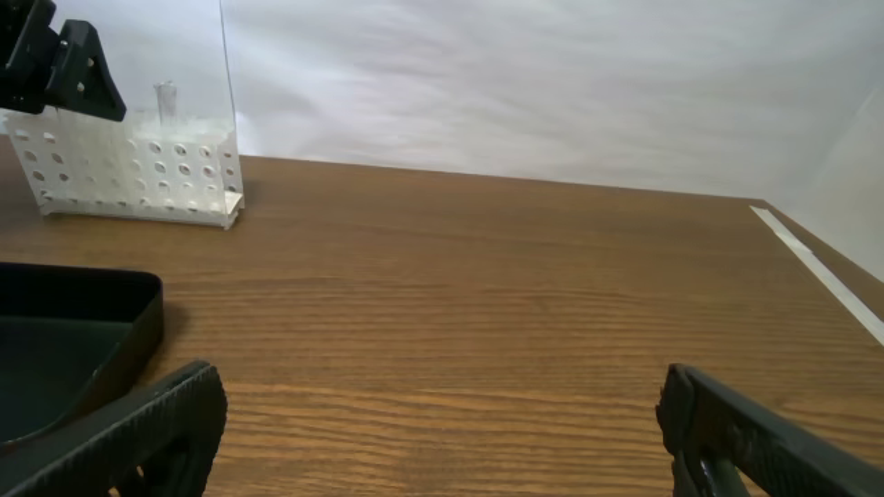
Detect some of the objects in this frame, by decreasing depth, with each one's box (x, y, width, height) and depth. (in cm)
- white perforated plastic rack: [6, 108, 238, 121]; 41.2 cm
- black tray: [0, 262, 163, 194]; 30.7 cm

